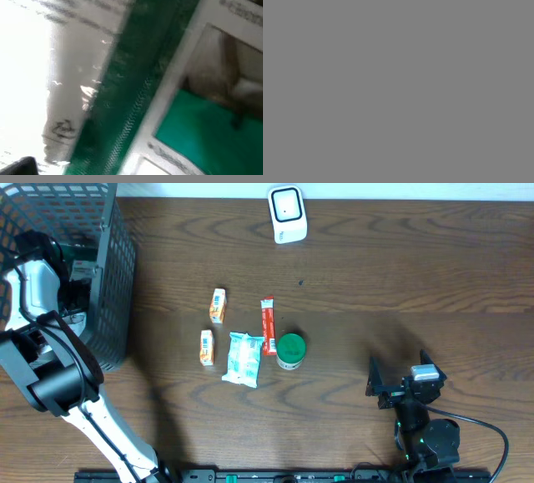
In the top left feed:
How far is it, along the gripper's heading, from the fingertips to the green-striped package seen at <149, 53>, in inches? 0.6 inches.
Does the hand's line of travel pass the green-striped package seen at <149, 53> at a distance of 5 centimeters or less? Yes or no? Yes.
